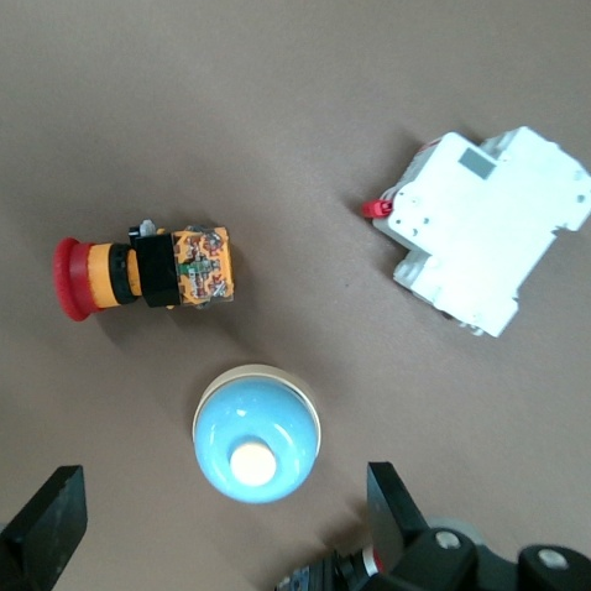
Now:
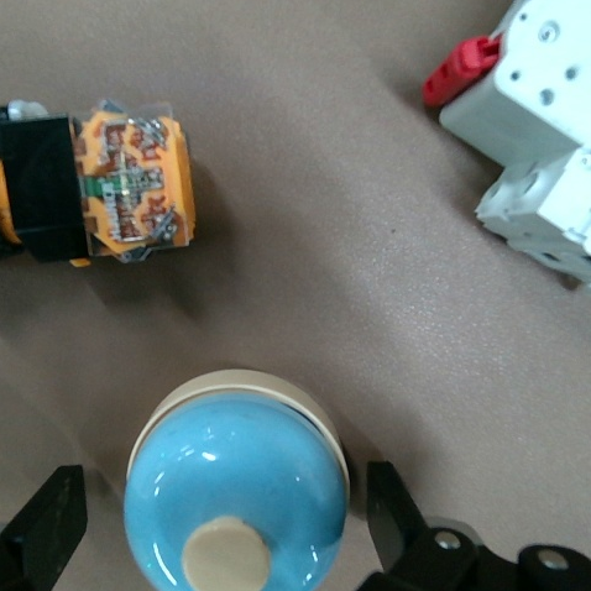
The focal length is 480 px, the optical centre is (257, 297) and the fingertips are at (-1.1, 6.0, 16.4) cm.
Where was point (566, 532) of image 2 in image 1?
[449, 459]
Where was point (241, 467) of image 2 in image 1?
[259, 418]
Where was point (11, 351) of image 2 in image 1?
[122, 353]
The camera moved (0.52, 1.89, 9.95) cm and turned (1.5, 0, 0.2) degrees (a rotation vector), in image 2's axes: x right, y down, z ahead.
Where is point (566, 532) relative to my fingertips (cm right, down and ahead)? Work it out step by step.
Same point in image 1: (449, 459)
Lens distortion: small
Without the rotation = (449, 459) rotated by (-1.5, 0, -0.2) degrees = (451, 472)
Shift in x = 451 - 566 = -115 px
Pixels from centre = 451 - 257 = 194 px
Depth = (focal length * move right - pixels from centre * move ahead) / shift = (480 * 0.52 - 194 * 9.95) / (-115) = (249.6 - 1930.3) / (-115) = -1680.7 / (-115) = 14.6 cm
Right of the camera = (x - centre x) * depth / focal length = (566 - 257) * 14.6 / 480 = 9.4 cm
Down from the camera = (y - centre y) * depth / focal length = (532 - 297) * 14.6 / 480 = 7.1 cm
From the fingertips = (right, down, depth) - fingertips = (9.4, 7.1, 14.6) - (-1.1, 6.0, 16.4) = (10.5, 1.1, -1.8) cm
Between the fingers? no
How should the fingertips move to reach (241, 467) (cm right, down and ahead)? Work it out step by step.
Same point in image 1: (259, 418)
Lens distortion: small
Without the rotation = (259, 418) rotated by (-1.5, 0, -0.2) degrees = (259, 431)
Shift in y = 431 - 467 = -36 px
Pixels from centre = 431 - 297 = 134 px
Depth = (focal length * move down - pixels from centre * move ahead) / shift = (480 * 1.89 - 134 * 9.95) / (-36) = (907.2 - 1333.3) / (-36) = -426.1 / (-36) = 11.8 cm
Right of the camera = (x - centre x) * depth / focal length = (241 - 257) * 11.8 / 480 = -0.4 cm
Down from the camera = (y - centre y) * depth / focal length = (467 - 297) * 11.8 / 480 = 4.2 cm
From the fingertips = (right, down, depth) - fingertips = (-0.4, 4.2, 11.8) - (-1.1, 6.0, 16.4) = (0.7, -1.8, -4.6) cm
Between the fingers? no
